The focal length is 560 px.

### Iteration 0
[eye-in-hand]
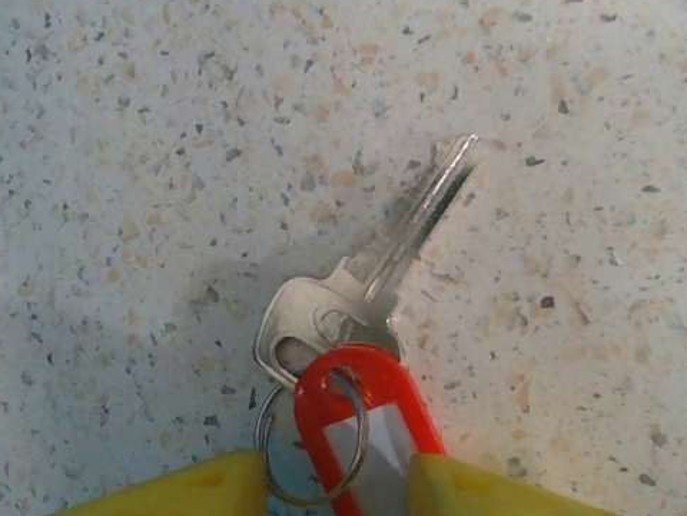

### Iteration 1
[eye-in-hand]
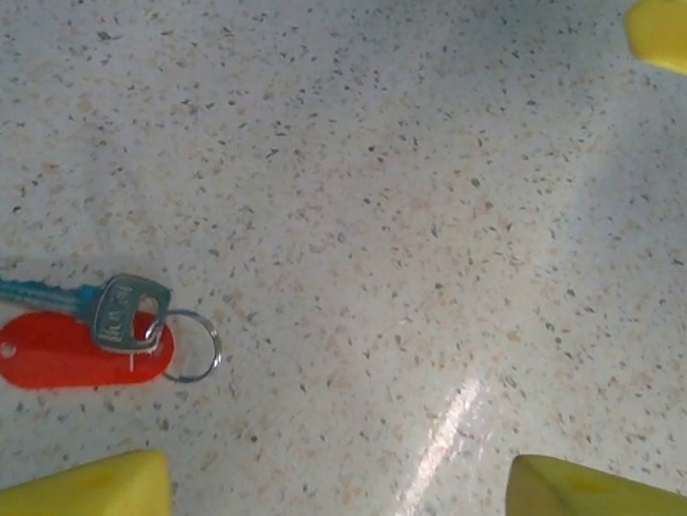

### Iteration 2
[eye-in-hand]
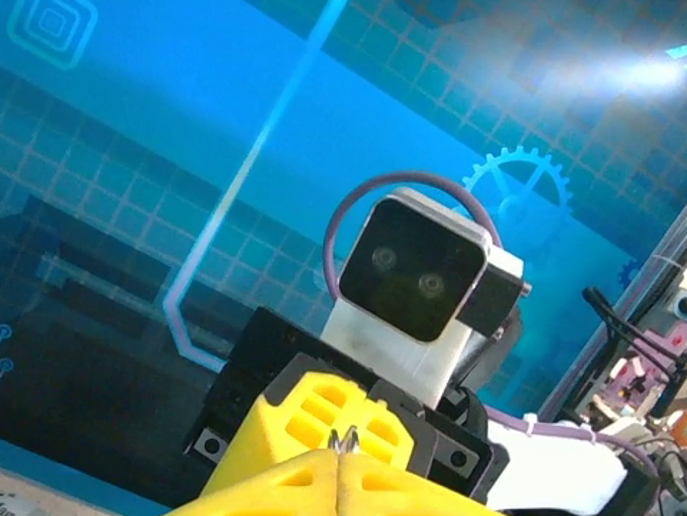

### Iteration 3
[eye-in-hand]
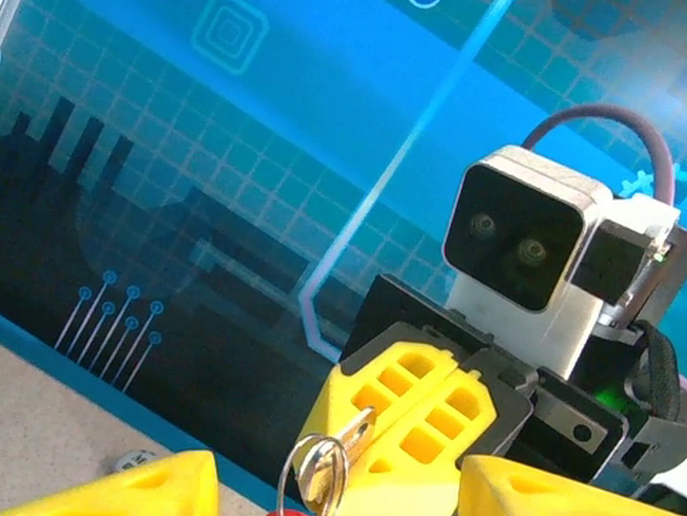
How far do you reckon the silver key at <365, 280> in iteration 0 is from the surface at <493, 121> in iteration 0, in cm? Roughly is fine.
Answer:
3
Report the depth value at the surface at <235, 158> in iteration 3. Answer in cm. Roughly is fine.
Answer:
68
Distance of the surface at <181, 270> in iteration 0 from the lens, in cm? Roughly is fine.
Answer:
11
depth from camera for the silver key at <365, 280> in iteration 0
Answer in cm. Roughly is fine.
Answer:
10
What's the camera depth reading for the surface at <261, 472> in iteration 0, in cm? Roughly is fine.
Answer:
9
